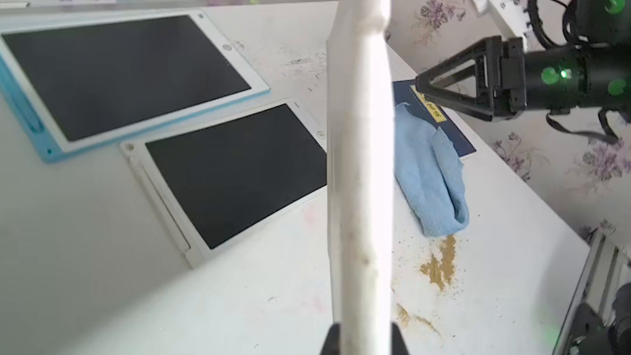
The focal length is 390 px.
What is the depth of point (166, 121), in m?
0.466
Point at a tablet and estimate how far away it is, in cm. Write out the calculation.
Pixel: (95, 80)
Edges: (5, 98), (217, 29)
Apparent size = √((217 − 5)² + (98 − 29)²) = 223 px
Real size ≈ 27.9 cm
Distance from the camera = focal length × real size / apparent size = 390 × 27.9 / 223 = 48.8 cm
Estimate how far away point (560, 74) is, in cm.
35.4
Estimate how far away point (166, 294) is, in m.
0.348
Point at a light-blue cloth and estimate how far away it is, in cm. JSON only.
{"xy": [428, 164], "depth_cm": 61.7}
